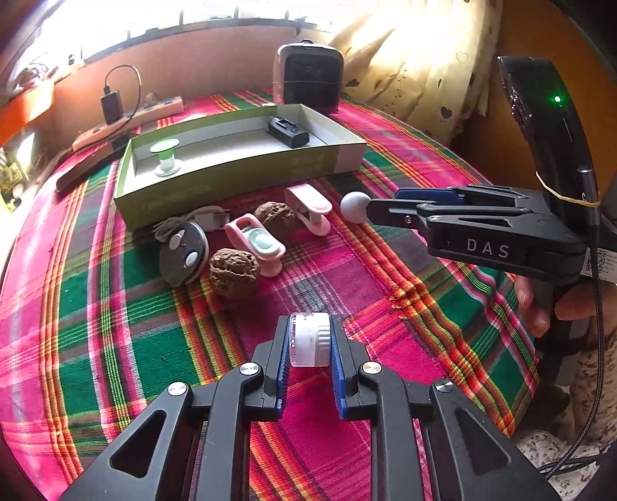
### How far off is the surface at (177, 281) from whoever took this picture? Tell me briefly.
I'd say 12.5 centimetres.

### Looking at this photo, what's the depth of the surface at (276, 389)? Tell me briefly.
6.8 centimetres from the camera.

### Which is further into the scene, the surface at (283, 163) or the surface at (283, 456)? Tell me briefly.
The surface at (283, 163) sits farther back.

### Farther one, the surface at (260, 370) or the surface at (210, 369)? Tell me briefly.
That's the surface at (210, 369).

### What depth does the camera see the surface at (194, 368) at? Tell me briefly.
I'd say 10.9 centimetres.

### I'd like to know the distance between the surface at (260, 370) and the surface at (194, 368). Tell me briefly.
Somewhere around 6.1 centimetres.

